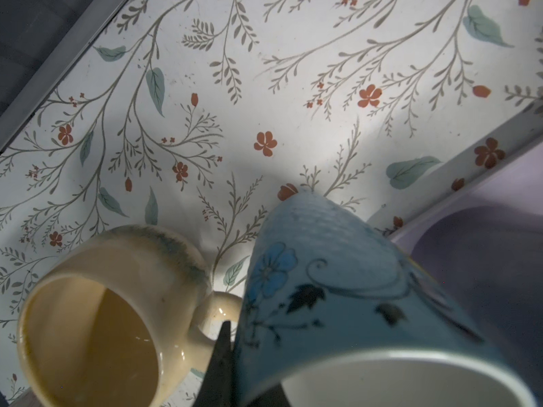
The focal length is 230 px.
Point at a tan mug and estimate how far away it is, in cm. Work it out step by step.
Location: (118, 282)
Edges: (61, 261), (175, 389)
Size in pixels = √((175 - 61)² + (389 - 261)²) = 171 px
Physical size ≈ 8.4 cm
Distance = focal length · physical size / size in pixels = 230 · 8.4 / 171 = 11.3 cm
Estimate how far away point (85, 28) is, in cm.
19.2
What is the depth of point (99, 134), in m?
0.193
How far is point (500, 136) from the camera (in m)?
0.143
